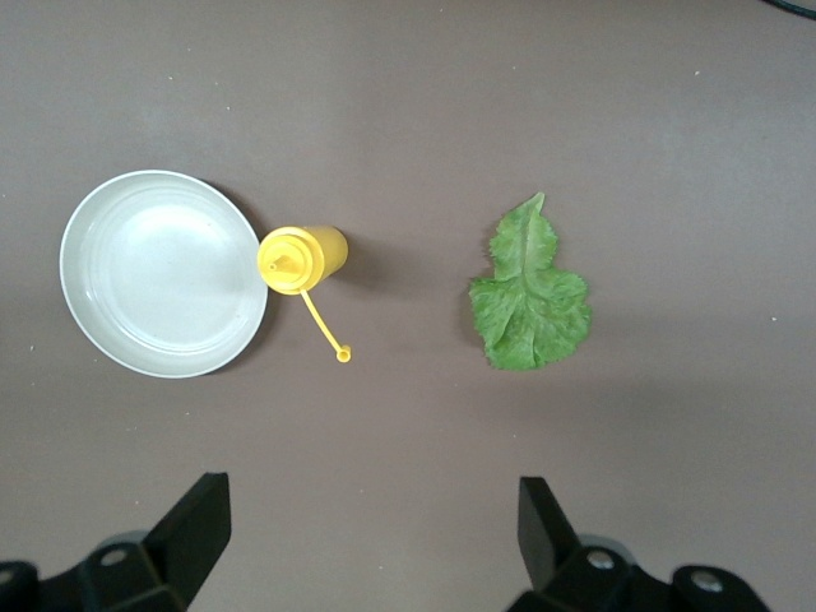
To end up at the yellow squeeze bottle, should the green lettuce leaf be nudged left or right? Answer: Left
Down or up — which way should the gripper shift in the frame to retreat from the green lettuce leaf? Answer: Down
